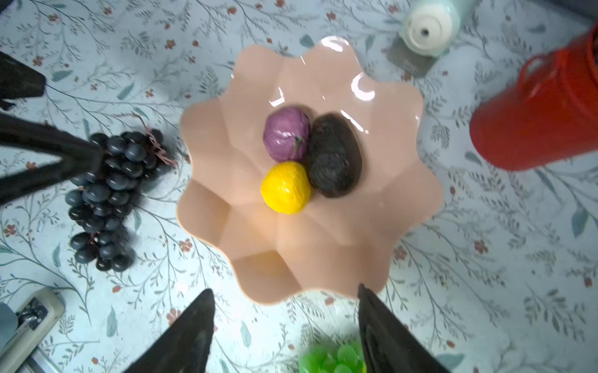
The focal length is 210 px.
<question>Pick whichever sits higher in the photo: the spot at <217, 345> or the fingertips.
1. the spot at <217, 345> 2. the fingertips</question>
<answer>2</answer>
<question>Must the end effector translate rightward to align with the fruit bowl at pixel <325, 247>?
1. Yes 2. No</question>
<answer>1</answer>
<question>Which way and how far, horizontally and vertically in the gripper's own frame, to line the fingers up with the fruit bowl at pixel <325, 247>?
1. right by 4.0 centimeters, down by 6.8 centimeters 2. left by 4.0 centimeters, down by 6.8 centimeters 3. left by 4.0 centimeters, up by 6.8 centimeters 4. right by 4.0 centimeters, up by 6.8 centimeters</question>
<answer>1</answer>
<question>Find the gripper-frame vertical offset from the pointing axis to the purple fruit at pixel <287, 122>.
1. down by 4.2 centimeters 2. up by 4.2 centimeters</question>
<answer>2</answer>
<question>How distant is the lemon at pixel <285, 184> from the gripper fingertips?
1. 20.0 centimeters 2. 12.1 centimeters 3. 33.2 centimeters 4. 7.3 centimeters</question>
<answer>2</answer>
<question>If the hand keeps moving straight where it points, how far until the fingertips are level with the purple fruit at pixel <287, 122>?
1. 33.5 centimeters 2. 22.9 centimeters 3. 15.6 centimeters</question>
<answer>3</answer>
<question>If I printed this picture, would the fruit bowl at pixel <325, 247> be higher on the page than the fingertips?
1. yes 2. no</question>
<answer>1</answer>
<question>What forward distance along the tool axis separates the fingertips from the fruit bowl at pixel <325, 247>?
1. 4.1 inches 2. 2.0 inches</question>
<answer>1</answer>
